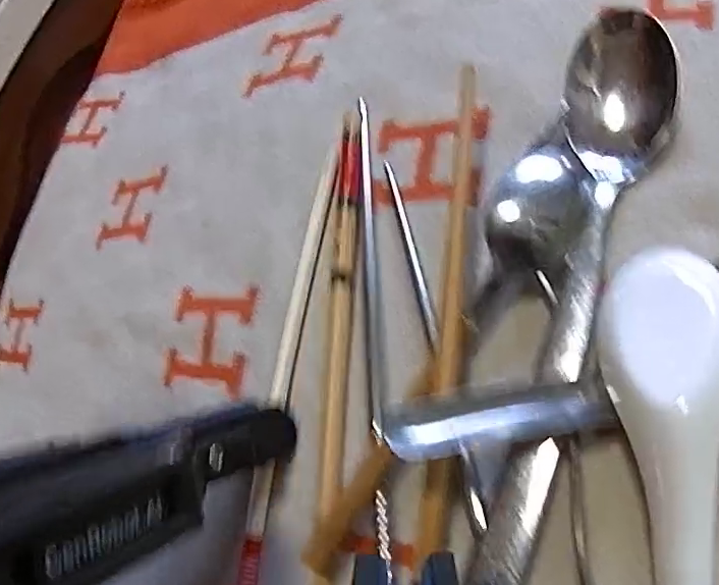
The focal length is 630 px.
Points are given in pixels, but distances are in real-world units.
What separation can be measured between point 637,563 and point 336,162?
0.177 meters

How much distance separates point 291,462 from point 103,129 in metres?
0.275

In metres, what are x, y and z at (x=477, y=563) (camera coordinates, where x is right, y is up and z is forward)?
(0.030, -0.069, 0.147)

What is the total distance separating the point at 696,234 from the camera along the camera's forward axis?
6.28 inches

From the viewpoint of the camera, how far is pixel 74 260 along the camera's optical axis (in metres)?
0.323

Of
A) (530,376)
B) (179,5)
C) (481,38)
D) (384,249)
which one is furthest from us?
(179,5)

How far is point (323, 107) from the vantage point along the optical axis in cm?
26.2

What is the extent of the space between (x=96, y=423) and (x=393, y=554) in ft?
0.528

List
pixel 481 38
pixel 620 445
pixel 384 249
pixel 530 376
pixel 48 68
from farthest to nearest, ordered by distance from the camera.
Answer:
pixel 48 68
pixel 481 38
pixel 384 249
pixel 530 376
pixel 620 445

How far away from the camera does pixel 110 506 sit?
4.31 inches

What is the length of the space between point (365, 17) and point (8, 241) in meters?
0.319

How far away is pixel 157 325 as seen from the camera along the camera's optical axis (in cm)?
26.2

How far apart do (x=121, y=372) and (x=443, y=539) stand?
6.64 inches

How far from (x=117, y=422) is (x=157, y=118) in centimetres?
17.7

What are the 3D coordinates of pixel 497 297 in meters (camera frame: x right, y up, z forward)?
(0.040, -0.001, 0.181)

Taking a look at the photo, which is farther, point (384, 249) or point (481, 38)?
point (481, 38)

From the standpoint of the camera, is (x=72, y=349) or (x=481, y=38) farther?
(x=72, y=349)

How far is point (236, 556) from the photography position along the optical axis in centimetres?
19.4

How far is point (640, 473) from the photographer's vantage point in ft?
0.434

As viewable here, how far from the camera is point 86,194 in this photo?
0.347 metres

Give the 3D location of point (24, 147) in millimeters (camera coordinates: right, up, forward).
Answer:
(-261, 124, 434)

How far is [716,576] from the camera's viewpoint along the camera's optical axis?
0.397ft

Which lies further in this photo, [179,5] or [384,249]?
[179,5]
